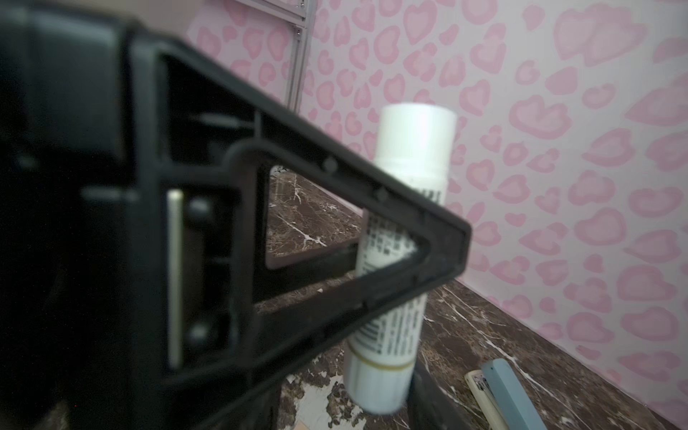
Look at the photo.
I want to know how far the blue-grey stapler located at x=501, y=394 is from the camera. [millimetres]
347 millimetres
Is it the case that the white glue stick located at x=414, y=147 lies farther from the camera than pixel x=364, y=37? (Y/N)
N
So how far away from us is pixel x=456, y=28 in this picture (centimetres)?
49.8 centimetres
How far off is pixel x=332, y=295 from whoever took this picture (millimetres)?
62 millimetres
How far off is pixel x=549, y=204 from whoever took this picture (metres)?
0.494 metres
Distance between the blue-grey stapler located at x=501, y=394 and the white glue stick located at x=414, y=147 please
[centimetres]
43.5 centimetres
